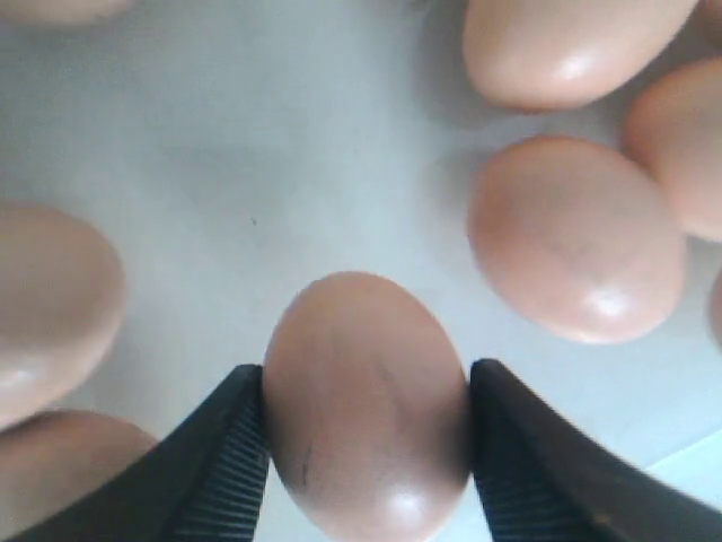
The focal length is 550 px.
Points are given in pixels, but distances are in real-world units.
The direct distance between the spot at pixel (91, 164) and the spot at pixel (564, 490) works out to 125mm.
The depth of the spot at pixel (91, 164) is 139mm.
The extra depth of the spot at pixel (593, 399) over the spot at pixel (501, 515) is 87mm.
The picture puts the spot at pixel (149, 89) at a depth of 137mm.
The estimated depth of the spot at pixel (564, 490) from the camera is 70mm.
